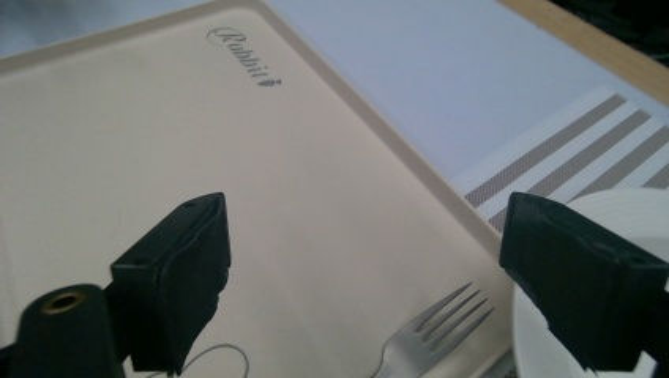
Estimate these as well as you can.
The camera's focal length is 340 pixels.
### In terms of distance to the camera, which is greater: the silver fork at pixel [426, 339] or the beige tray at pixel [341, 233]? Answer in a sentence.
Of the pair the silver fork at pixel [426, 339] and the beige tray at pixel [341, 233], the one farther out is the beige tray.

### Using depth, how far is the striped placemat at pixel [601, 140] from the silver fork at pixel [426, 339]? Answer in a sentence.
From the striped placemat at pixel [601, 140] to the silver fork at pixel [426, 339] it is 23.0 cm.

